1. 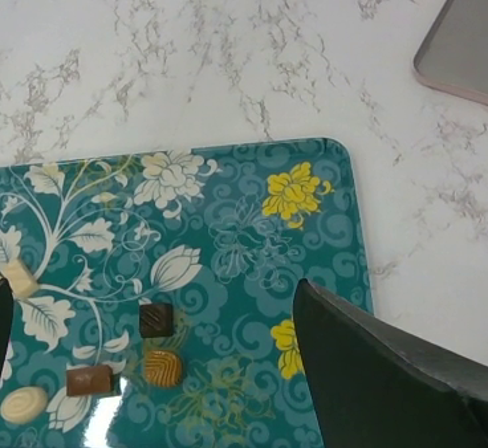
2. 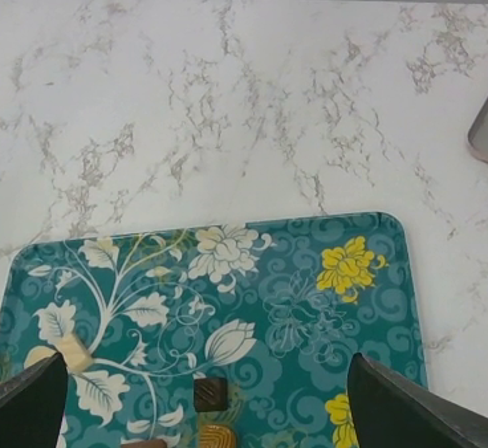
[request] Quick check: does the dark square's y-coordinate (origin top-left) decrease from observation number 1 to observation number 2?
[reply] no
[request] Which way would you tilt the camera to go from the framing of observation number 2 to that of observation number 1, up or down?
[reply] down
